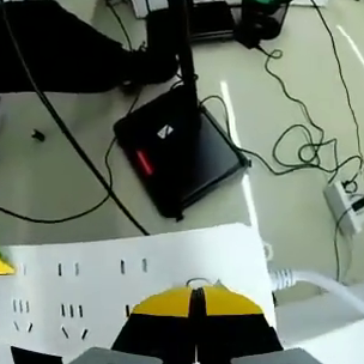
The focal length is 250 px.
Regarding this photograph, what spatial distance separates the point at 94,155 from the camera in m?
1.046

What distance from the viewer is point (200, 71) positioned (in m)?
1.108

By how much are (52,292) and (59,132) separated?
3.811ft

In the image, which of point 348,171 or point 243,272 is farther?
point 348,171

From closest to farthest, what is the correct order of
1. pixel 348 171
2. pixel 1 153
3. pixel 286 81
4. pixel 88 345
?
pixel 88 345 < pixel 348 171 < pixel 286 81 < pixel 1 153

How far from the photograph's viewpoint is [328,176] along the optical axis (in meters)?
0.871

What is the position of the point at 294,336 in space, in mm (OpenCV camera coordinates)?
(65, 92, 117)

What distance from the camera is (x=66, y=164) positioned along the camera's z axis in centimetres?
106.0

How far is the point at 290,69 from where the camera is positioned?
1.048 metres

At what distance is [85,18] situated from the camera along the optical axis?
1408 mm

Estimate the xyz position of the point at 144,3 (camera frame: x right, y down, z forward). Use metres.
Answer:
(-0.237, -1.040, 1.193)

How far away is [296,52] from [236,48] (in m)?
0.317

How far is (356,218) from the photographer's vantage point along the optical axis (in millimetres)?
711

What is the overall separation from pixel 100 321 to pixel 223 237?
83 mm

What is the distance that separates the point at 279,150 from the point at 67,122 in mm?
977

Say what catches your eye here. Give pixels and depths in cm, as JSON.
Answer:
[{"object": "strip", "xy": [122, 267], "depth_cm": 12.8}, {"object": "black bin", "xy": [262, 1], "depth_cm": 83.3}]

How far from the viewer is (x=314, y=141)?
3.021ft

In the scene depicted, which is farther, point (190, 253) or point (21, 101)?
point (21, 101)
